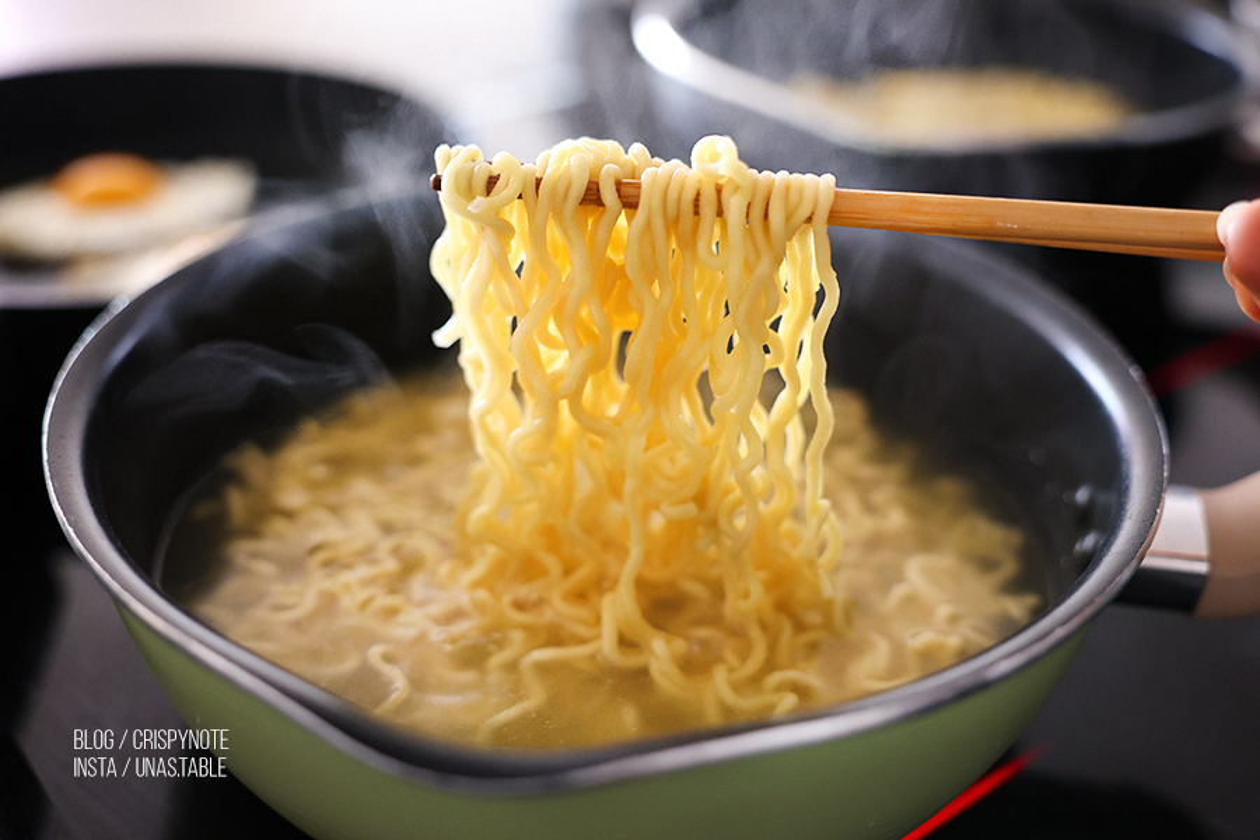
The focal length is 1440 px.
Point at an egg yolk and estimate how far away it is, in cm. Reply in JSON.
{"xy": [108, 179], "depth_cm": 46.3}
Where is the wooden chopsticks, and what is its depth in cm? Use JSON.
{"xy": [1007, 220], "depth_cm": 24.9}
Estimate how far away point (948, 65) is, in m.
0.57
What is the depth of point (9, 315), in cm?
32.4
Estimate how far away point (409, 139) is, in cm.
42.4
